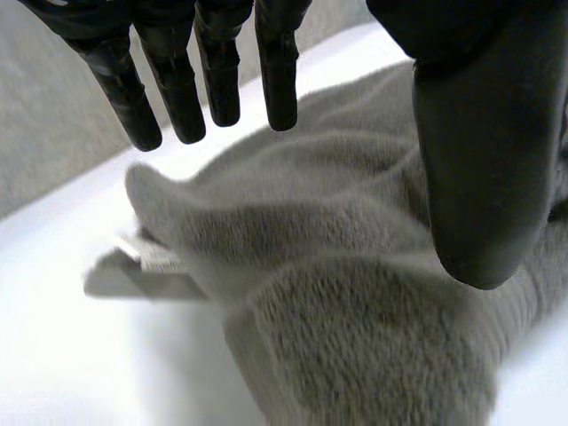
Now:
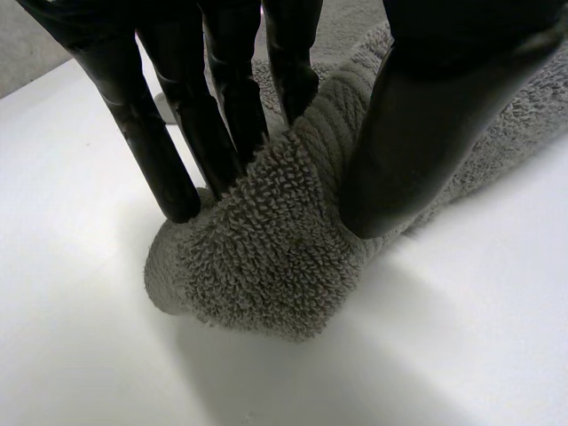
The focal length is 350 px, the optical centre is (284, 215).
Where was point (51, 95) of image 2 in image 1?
[17, 238]
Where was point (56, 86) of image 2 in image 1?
[26, 226]
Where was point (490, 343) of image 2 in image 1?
out of view
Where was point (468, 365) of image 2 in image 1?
out of view
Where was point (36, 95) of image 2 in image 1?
[3, 237]
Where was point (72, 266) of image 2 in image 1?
out of view
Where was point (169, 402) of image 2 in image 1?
out of view
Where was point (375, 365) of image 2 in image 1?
out of view
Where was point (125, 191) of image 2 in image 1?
[62, 390]
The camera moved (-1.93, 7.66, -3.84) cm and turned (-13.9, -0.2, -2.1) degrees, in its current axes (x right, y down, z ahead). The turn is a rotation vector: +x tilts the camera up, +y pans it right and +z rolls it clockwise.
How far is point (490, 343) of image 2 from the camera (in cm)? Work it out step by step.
Match in image 1: out of view, so can't triangulate
Depth ~ 17.1 cm
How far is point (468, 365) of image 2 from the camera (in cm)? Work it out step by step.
Match in image 1: out of view, so can't triangulate
Depth ~ 16.7 cm
